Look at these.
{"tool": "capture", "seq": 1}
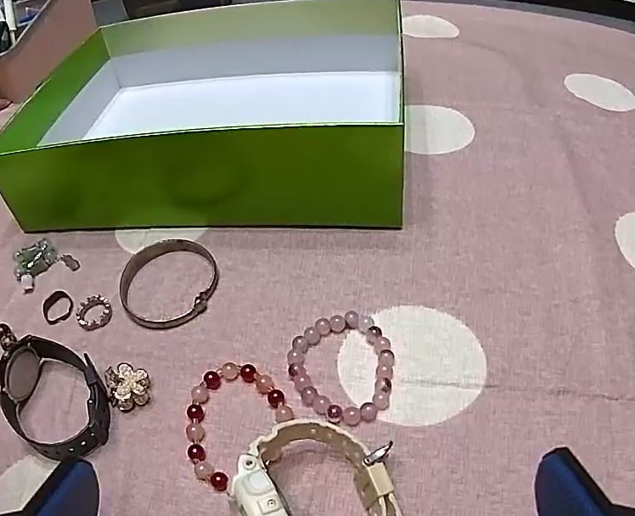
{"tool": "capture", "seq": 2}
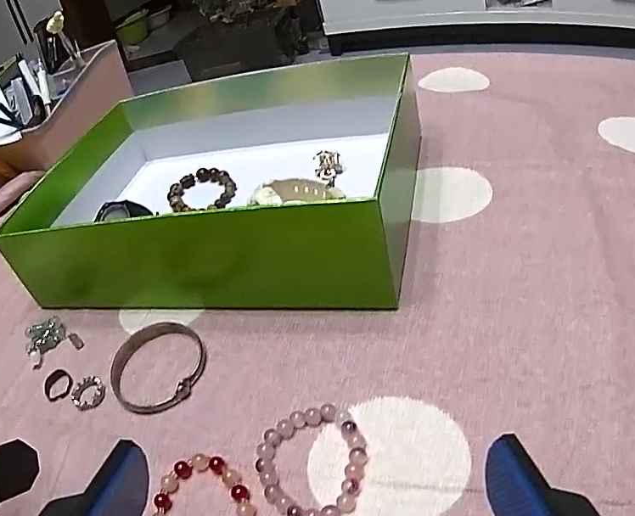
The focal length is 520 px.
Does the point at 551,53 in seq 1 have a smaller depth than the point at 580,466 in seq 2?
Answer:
No
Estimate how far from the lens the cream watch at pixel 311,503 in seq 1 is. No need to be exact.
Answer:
0.21 m
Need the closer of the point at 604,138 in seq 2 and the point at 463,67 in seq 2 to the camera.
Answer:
The point at 604,138 in seq 2
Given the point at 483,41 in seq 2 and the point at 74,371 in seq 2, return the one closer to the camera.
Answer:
The point at 74,371 in seq 2
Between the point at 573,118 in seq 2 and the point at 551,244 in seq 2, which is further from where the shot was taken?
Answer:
The point at 573,118 in seq 2
